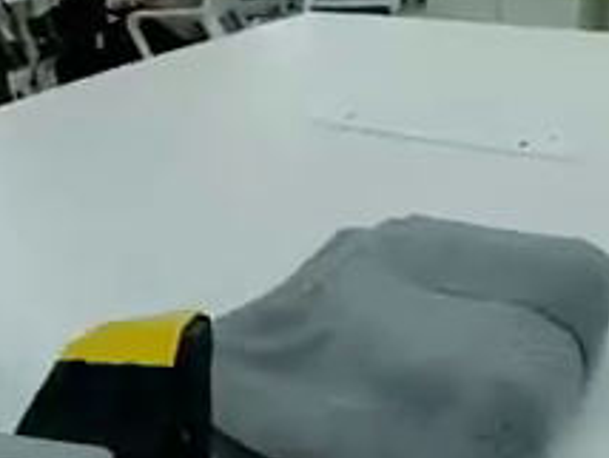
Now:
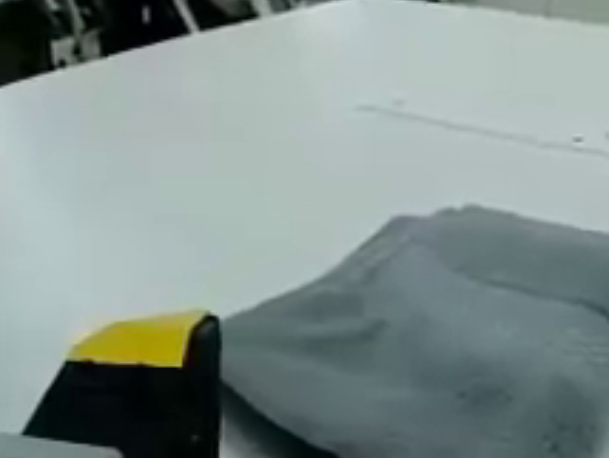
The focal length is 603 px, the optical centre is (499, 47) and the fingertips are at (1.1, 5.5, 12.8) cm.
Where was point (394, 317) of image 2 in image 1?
[340, 327]
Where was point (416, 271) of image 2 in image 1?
[361, 282]
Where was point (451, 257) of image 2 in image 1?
[394, 266]
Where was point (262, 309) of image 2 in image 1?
[219, 323]
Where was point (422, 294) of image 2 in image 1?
[367, 304]
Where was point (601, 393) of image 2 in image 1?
[546, 394]
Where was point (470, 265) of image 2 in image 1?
[414, 274]
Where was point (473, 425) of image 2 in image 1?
[421, 429]
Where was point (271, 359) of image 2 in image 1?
[226, 373]
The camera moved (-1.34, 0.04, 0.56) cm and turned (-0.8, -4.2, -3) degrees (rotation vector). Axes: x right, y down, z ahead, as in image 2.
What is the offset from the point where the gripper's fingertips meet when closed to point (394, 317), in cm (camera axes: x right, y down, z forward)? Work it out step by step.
In image 1: (340, 327)
Lens distortion: too large to triangulate
Depth by eye ≈ 24.1 cm
Right of the camera ≈ -4.6 cm
Down from the camera ≈ 11.7 cm
Offset = (right, down, depth) − fingertips = (-4.6, 11.7, 24.1) − (1.1, 5.5, 12.8) = (-5.7, 6.2, 11.3) cm
Is that point where the fingertips would close? no
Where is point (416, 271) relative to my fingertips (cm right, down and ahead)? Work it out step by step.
In image 1: (361, 282)
Lens distortion: too large to triangulate
Depth by eye ≈ 27.8 cm
Right of the camera ≈ -4.0 cm
Down from the camera ≈ 10.9 cm
Offset = (right, down, depth) − fingertips = (-4.0, 10.9, 27.8) − (1.1, 5.5, 12.8) = (-5.1, 5.4, 15.0) cm
Is that point where the fingertips would close? no
